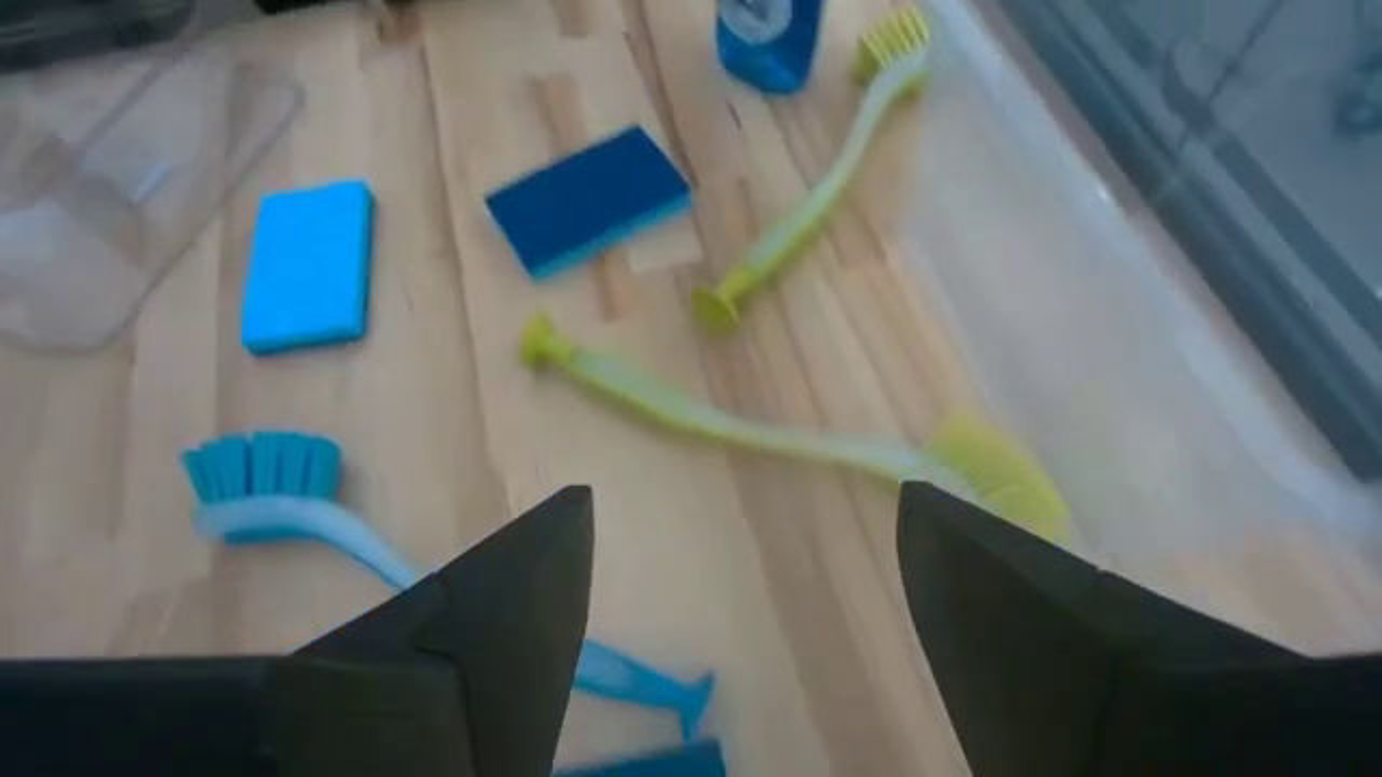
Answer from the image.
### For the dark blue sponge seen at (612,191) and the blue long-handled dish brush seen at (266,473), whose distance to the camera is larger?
The dark blue sponge

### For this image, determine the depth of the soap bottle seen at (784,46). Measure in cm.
42.2 cm

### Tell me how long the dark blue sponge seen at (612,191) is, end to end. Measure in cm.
10.3 cm

